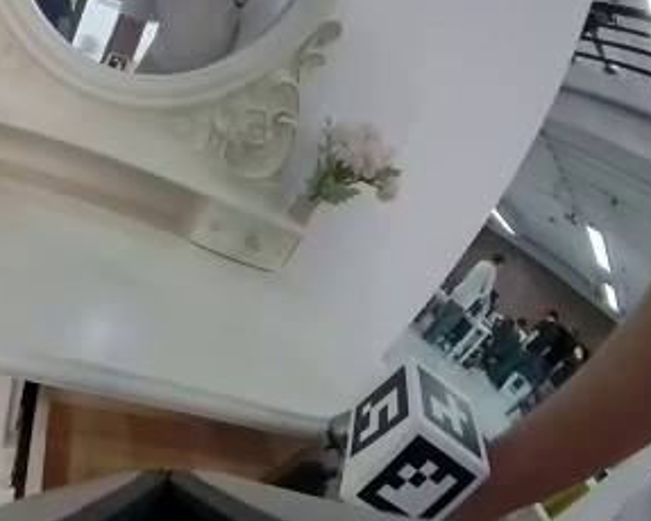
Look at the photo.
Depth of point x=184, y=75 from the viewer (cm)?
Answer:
47.0 cm
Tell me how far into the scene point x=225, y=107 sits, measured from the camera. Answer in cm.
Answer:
52.2 cm
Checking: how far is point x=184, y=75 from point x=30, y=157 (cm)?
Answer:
27.2 cm
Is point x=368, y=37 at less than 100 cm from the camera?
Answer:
Yes
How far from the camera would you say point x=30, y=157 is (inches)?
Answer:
15.0 in
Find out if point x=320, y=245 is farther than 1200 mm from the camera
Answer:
No
